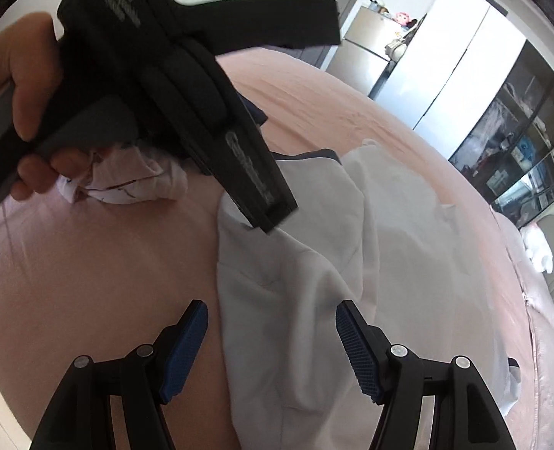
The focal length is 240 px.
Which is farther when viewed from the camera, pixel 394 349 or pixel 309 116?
pixel 309 116

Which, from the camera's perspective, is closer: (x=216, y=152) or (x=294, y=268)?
(x=216, y=152)

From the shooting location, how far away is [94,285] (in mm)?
89

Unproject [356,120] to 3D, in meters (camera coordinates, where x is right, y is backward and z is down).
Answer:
(0.189, -0.505, -0.253)

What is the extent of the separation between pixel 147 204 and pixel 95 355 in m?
0.095

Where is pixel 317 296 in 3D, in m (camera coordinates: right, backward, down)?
(0.019, -0.108, 0.034)

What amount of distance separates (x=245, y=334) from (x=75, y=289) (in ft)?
0.299

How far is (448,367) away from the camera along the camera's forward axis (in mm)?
58

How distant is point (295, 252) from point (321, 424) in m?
0.085

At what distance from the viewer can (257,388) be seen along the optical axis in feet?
0.288

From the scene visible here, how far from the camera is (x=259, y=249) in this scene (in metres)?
0.124

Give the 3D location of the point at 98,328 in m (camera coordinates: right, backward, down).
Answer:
(-0.082, -0.077, 0.046)

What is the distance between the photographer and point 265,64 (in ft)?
2.017

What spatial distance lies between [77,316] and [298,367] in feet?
0.350

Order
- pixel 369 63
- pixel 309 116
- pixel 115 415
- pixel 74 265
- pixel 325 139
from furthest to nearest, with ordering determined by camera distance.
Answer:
1. pixel 369 63
2. pixel 309 116
3. pixel 325 139
4. pixel 74 265
5. pixel 115 415

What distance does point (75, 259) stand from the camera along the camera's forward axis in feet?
0.299

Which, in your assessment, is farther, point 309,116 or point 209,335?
point 309,116

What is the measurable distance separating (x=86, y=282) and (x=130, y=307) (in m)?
0.028

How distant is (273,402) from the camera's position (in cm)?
8.4

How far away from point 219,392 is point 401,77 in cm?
199.0

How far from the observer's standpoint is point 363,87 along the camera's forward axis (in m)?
1.603

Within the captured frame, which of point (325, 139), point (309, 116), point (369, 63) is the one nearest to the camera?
point (325, 139)

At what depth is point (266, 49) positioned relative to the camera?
922 mm
